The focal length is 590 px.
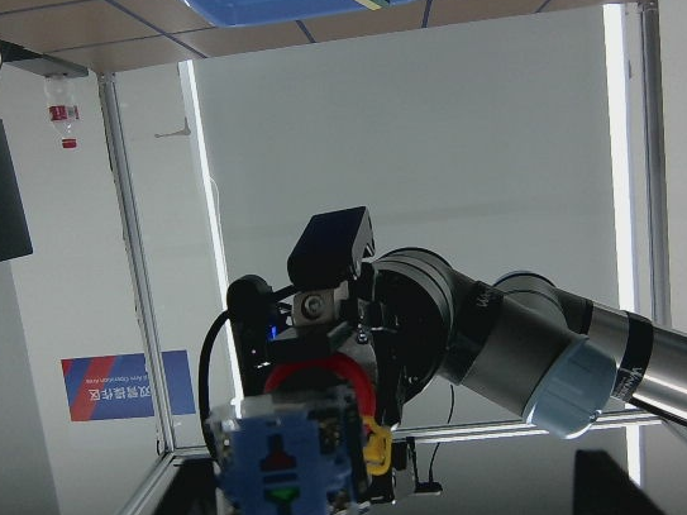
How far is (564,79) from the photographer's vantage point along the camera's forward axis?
7.634ft

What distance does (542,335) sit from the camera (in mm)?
419

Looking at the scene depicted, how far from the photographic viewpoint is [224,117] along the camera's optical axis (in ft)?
8.192

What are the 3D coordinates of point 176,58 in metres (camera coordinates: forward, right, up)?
(1.268, -0.359, 0.428)

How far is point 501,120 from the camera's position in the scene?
7.817 feet

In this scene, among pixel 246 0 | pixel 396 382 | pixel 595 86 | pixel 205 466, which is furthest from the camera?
pixel 595 86

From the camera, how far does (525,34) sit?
7.595 ft

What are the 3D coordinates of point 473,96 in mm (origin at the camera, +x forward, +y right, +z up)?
(2377, 528, 652)

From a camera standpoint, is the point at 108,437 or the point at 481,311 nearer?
the point at 481,311

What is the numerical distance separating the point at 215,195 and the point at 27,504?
1.759m

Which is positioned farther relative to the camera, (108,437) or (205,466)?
(108,437)

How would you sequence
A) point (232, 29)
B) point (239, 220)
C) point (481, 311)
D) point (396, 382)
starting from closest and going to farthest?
1. point (396, 382)
2. point (481, 311)
3. point (232, 29)
4. point (239, 220)

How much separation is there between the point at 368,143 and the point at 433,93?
0.331m

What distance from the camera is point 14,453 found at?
2784mm

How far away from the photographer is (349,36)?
1256mm

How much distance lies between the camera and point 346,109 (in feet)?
8.006

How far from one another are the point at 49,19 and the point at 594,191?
2097 mm

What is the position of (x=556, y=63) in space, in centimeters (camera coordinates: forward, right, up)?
(232.1, 84.3, 76.8)

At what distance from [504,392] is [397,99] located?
6.977ft

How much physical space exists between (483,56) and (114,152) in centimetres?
159.2

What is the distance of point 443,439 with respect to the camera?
1376mm

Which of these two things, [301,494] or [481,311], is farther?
[481,311]

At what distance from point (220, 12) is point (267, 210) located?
1667mm
